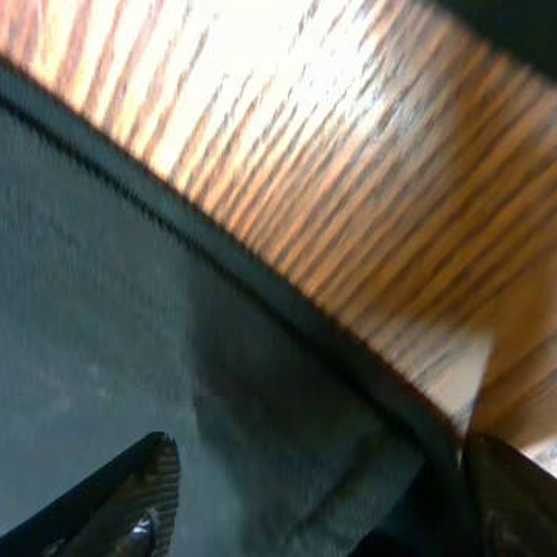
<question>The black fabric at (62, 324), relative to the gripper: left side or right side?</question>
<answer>left</answer>
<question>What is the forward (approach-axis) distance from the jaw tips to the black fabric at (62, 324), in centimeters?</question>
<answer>2.1</answer>
